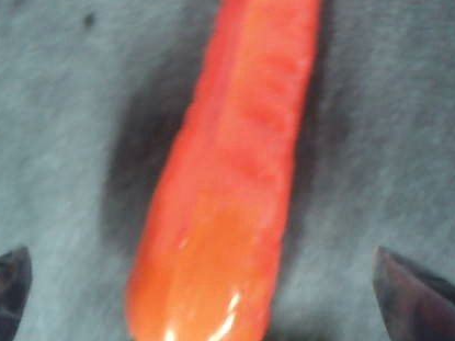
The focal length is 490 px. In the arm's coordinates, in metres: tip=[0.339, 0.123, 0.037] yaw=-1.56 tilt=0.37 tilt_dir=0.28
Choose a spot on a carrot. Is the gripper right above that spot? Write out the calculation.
Carrot: at (229, 168)
Spot straight below the gripper: (204, 260)
Error right in the image ≈ 0.007 m
Error up in the image ≈ 0.025 m
Image right, in the arm's axes = (cos(yaw), sin(yaw)) = (cos(-1.56), sin(-1.56)) = (0.011, -1.000)
Image up, in the arm's axes = (-sin(yaw), cos(yaw)) = (1.000, 0.011)
Move = error right * image right + error up * image up = 0.007 * (0.011, -1.000) + 0.025 * (1.000, 0.011) = (0.025, -0.007) m
New position = tip + move = (0.339, 0.123) + (0.025, -0.007) = (0.364, 0.116) m
Length of the move = sqrt(0.025^2 + (-0.007)^2) = 0.026 m
Lined up (within 0.02 m)? 0.026 >= 0.02, so no
